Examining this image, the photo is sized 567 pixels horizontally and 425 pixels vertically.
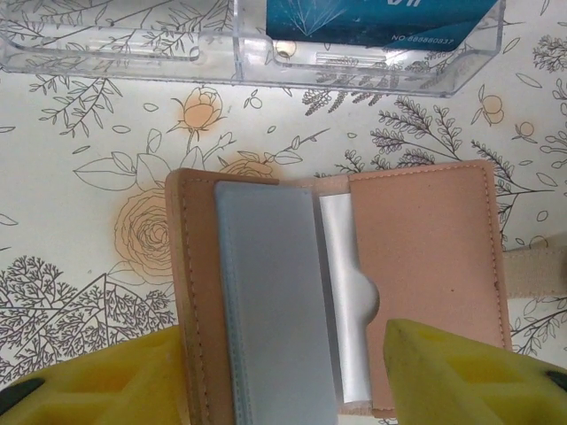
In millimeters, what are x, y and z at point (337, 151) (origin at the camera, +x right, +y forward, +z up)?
(23, 155, 27)

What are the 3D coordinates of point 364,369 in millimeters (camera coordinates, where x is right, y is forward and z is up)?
(33, 147, -67)

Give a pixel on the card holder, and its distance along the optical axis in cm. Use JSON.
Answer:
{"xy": [425, 266], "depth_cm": 14.6}

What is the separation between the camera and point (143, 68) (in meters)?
0.148

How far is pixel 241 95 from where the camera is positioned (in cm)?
15.2

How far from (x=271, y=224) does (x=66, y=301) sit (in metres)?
0.103

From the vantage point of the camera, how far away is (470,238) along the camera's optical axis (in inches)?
5.75

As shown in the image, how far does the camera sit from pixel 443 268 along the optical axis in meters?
0.145

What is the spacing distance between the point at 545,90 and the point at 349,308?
139 millimetres

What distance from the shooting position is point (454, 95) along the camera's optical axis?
0.159 meters

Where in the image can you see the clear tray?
[266,62]

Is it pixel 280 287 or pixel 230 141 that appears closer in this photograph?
pixel 280 287

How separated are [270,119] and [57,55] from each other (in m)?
0.095

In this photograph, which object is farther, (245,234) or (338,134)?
(338,134)

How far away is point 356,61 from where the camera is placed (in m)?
0.155

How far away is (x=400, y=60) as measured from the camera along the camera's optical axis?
0.157 meters

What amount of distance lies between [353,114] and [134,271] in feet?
0.389

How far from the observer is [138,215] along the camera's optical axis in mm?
148
